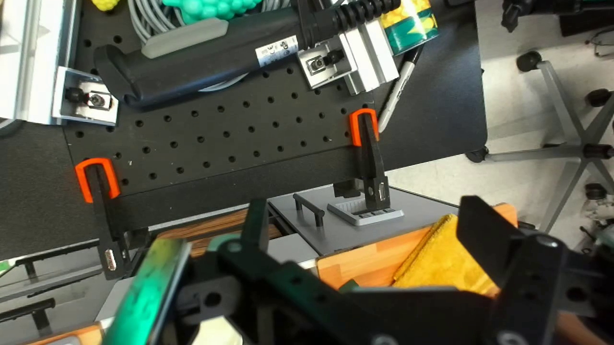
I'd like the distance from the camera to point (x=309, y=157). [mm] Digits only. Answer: 381
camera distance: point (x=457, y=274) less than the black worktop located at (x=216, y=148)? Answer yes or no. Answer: no
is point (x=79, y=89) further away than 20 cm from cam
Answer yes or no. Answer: yes
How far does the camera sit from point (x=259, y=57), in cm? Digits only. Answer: 30.6
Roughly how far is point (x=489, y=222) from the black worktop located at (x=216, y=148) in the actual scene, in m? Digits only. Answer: 0.270
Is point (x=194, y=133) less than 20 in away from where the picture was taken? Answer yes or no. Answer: yes
